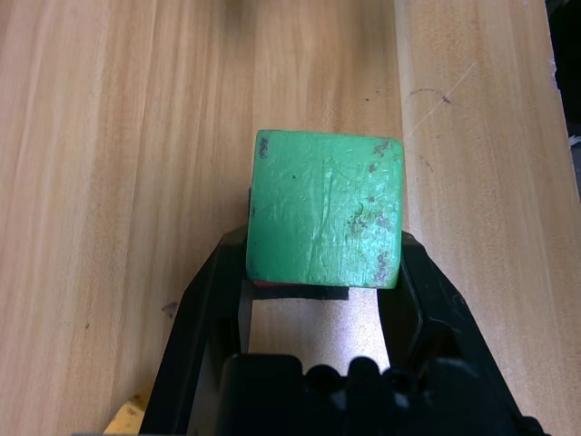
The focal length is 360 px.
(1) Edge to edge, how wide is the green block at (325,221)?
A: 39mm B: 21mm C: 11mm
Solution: A
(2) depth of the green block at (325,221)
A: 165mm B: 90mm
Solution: B
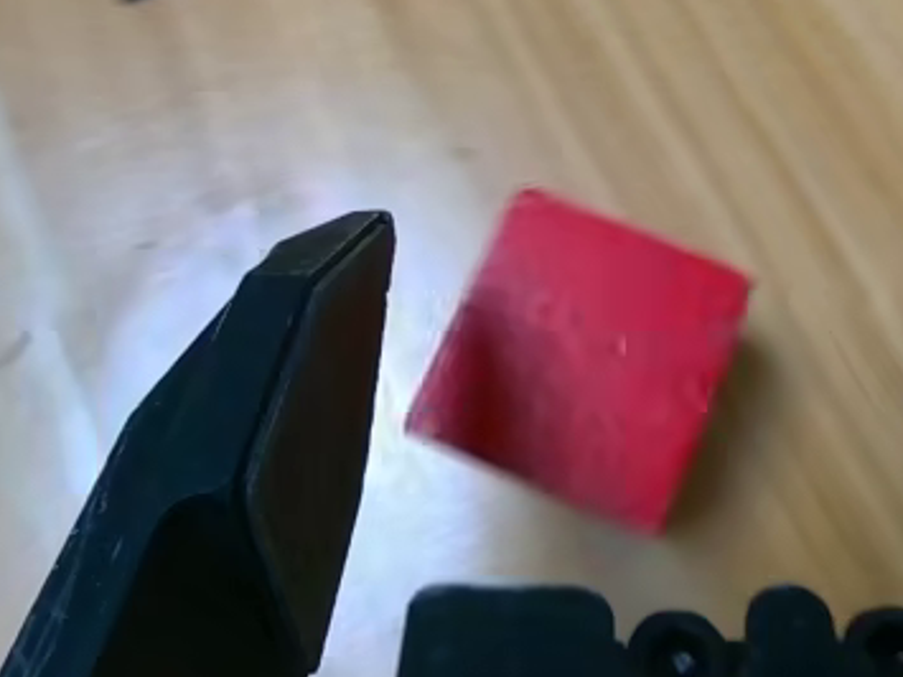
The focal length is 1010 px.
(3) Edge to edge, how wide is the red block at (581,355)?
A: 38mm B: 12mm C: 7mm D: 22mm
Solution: A
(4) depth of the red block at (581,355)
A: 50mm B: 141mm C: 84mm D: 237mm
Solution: B
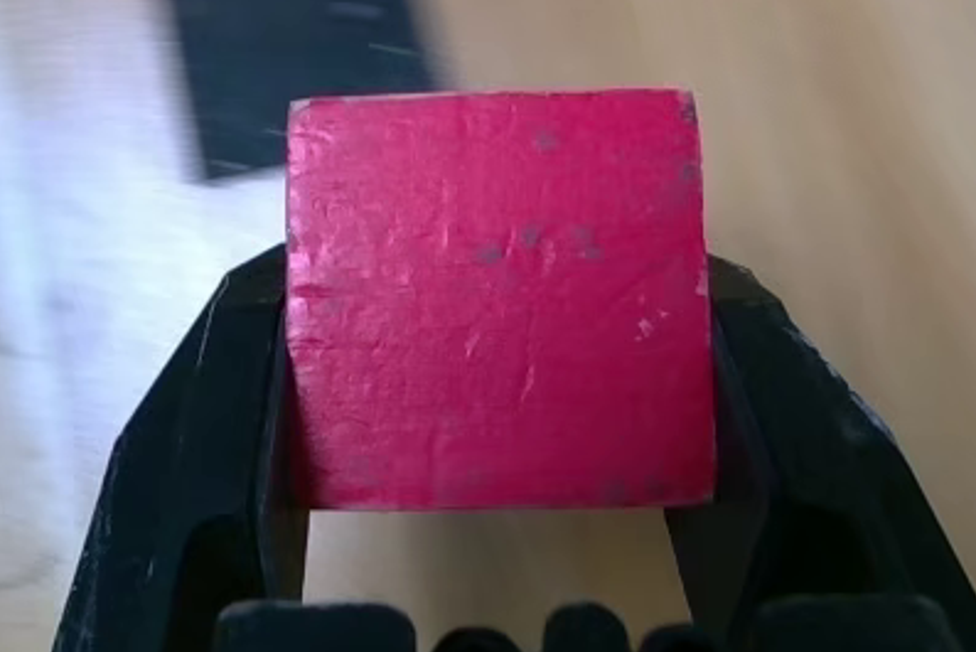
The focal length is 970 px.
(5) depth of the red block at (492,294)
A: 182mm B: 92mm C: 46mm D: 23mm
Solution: B
